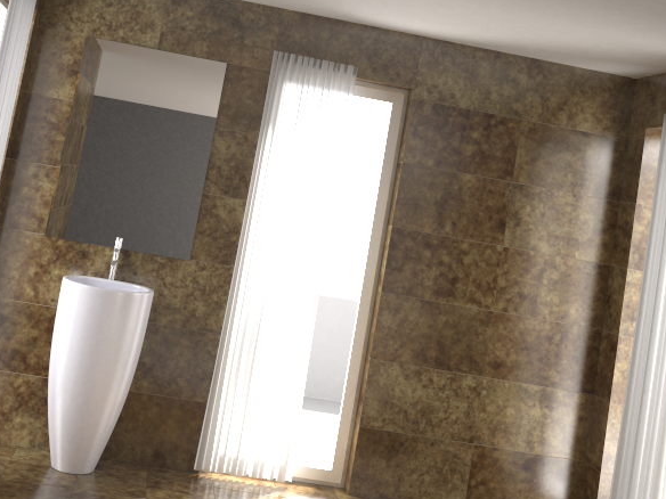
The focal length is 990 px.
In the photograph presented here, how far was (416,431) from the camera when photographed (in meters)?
5.57

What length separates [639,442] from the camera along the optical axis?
5065 mm

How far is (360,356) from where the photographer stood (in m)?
5.60

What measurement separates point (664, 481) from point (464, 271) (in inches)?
55.6

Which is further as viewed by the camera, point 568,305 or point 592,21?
point 568,305

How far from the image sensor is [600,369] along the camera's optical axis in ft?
18.6

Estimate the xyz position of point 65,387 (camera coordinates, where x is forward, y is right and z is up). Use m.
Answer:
(4.87, -1.28, -0.65)

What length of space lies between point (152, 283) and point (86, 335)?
0.57 meters

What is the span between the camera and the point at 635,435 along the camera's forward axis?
5.09 meters

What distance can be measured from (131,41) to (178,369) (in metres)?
1.75

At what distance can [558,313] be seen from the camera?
566 cm

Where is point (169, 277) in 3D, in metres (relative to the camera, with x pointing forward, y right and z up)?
(5.30, -0.87, -0.14)

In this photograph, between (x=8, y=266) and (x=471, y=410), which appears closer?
(x=8, y=266)

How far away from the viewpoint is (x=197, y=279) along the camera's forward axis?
532 centimetres

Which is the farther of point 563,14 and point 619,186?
point 619,186

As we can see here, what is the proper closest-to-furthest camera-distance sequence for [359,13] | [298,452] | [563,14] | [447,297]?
1. [563,14]
2. [359,13]
3. [447,297]
4. [298,452]

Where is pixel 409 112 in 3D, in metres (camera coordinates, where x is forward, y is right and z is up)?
(5.46, 0.43, 0.76)

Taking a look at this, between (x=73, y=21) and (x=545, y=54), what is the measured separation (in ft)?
8.44

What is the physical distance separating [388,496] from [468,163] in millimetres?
1824

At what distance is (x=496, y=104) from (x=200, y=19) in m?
1.72

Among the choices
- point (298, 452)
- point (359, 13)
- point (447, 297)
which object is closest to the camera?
point (359, 13)

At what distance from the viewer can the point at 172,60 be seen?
5.20 metres

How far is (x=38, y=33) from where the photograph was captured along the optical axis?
509 centimetres
